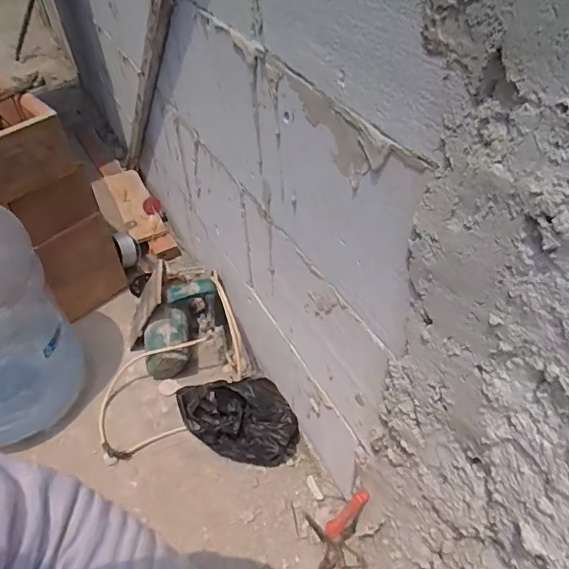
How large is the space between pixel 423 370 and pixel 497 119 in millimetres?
215

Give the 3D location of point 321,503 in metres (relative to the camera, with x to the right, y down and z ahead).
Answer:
(0.056, 0.333, 0.792)

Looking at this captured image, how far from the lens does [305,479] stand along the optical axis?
2.675ft

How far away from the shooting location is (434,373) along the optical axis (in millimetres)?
402

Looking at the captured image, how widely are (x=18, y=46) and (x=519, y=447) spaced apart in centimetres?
226.1

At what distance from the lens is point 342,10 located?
1.117 ft

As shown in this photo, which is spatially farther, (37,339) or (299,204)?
(37,339)

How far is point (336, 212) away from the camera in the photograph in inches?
17.84

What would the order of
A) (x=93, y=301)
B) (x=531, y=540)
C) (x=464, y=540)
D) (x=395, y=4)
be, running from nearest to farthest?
(x=395, y=4) → (x=531, y=540) → (x=464, y=540) → (x=93, y=301)

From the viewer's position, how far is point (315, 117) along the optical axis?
0.42m

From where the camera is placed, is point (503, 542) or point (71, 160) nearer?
point (503, 542)

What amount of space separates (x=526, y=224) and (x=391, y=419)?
28.5cm

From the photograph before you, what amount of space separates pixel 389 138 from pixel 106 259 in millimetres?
812

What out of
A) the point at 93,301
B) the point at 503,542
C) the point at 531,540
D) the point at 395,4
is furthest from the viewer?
the point at 93,301

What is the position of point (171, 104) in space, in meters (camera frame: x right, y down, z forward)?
(-0.183, -0.290, 0.804)

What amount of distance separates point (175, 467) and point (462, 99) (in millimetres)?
739

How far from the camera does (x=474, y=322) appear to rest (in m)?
0.34

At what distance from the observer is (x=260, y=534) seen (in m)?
0.77

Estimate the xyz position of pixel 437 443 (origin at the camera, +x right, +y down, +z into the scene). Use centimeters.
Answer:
(13.0, 13.4, 44.3)

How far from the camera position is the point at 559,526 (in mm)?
344

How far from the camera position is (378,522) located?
635mm

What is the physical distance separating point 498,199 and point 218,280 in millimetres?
677
